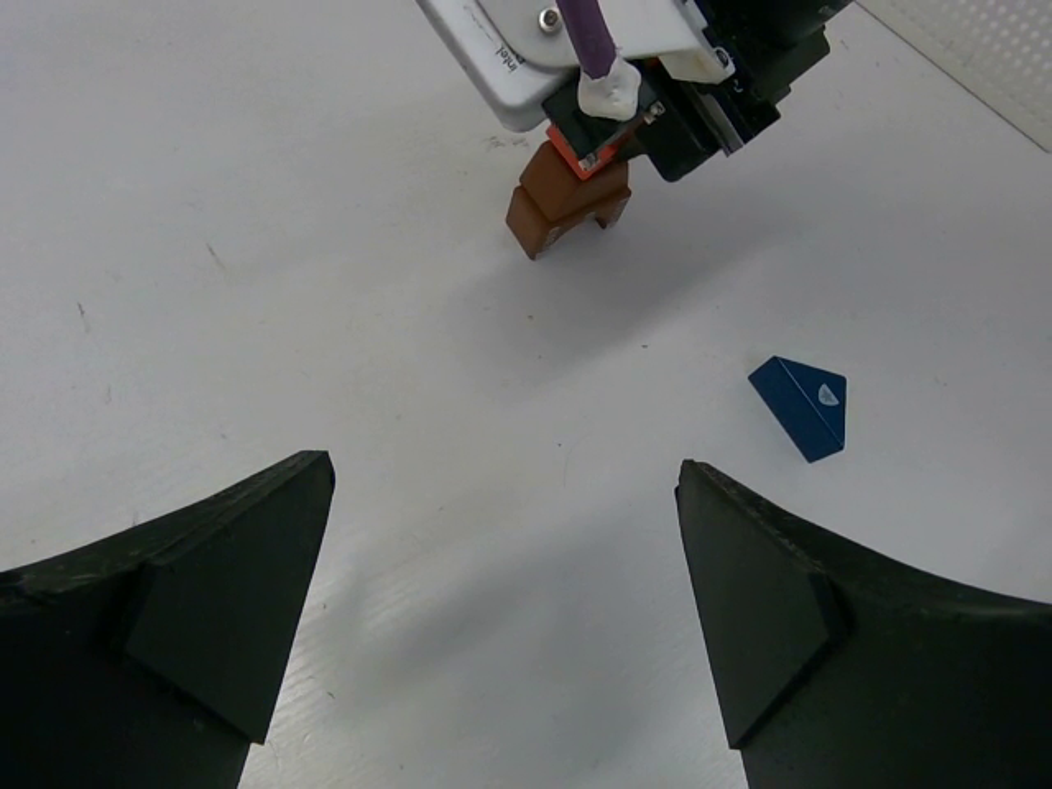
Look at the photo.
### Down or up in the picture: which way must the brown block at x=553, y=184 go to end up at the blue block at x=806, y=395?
down

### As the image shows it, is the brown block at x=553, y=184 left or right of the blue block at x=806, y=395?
left

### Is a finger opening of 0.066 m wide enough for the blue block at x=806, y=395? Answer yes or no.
Yes.

